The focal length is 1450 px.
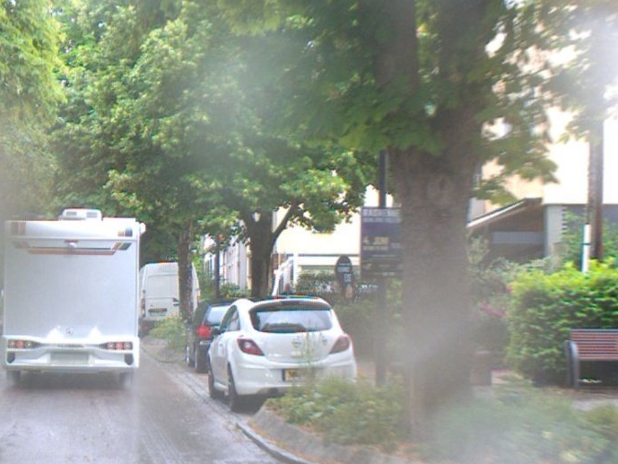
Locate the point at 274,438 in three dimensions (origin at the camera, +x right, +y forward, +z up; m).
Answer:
(-0.34, 14.79, -2.01)

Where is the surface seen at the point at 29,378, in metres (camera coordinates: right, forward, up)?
(-4.40, 22.49, -2.20)

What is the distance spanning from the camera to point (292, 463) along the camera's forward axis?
13464 mm

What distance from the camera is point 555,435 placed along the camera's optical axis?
38.0ft

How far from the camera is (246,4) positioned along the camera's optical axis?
17.5 metres

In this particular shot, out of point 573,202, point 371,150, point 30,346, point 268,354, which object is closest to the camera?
point 371,150

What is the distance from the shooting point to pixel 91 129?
109ft

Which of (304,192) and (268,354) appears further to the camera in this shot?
(304,192)

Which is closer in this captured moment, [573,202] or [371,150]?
[371,150]

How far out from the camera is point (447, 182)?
43.8ft

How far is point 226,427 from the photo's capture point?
16264 millimetres

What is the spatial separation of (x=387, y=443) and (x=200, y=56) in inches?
749

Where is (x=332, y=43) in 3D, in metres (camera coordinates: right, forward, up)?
(0.20, 13.66, 1.66)

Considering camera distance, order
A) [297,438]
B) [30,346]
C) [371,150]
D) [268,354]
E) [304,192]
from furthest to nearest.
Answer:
[304,192]
[30,346]
[268,354]
[297,438]
[371,150]

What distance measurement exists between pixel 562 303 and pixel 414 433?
396 inches

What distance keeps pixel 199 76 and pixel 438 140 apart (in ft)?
61.6

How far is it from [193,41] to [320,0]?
58.5 feet

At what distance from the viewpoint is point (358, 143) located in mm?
14426

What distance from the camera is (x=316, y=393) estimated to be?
16.2m

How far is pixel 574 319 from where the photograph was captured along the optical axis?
902 inches

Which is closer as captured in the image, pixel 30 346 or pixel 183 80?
pixel 30 346

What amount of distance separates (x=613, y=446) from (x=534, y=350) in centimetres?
1184

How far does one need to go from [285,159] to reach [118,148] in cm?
372
